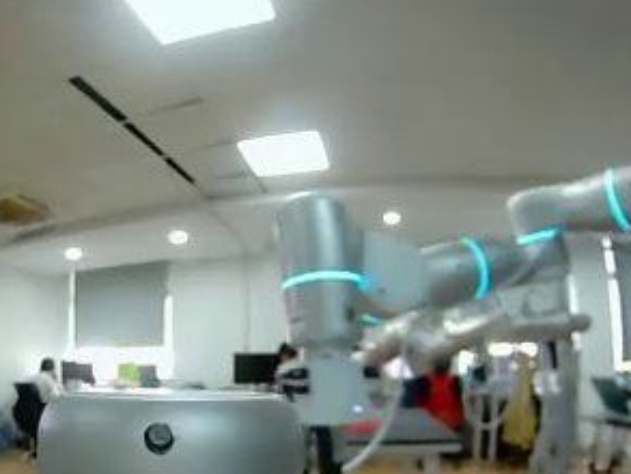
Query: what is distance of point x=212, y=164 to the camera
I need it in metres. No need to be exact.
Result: 3.6 m.
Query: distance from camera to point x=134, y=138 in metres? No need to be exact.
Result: 3.0 m.
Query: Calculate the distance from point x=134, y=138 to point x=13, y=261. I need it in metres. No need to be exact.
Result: 3.0 m.
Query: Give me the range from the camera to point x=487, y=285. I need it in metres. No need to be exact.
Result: 0.7 m.
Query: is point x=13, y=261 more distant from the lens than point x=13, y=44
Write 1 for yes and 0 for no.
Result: 1
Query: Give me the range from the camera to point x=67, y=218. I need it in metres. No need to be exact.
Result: 4.3 m.
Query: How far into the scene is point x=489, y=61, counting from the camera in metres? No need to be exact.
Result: 2.5 m.
